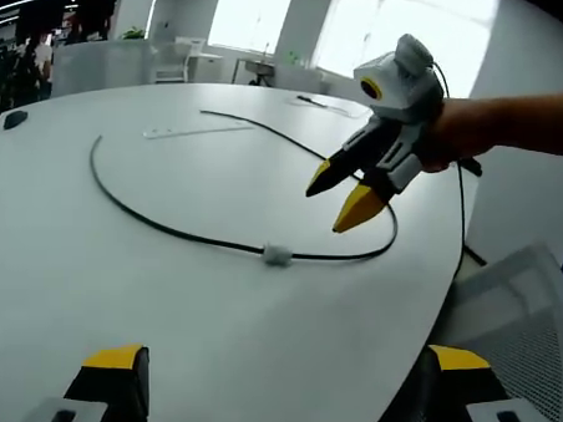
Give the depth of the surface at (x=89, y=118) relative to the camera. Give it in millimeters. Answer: In this image, the depth of the surface at (x=89, y=118) is roughly 514 millimeters.
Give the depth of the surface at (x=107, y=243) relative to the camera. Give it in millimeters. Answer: In this image, the depth of the surface at (x=107, y=243) is roughly 244 millimeters.
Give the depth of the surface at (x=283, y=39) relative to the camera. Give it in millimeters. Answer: In this image, the depth of the surface at (x=283, y=39) is roughly 3018 millimeters.
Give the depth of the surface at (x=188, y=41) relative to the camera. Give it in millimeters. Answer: In this image, the depth of the surface at (x=188, y=41) is roughly 2819 millimeters.
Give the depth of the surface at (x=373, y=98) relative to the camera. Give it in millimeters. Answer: In this image, the depth of the surface at (x=373, y=98) is roughly 245 millimeters.
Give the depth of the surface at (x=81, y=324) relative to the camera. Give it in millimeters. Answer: In this image, the depth of the surface at (x=81, y=324) is roughly 163 millimeters.
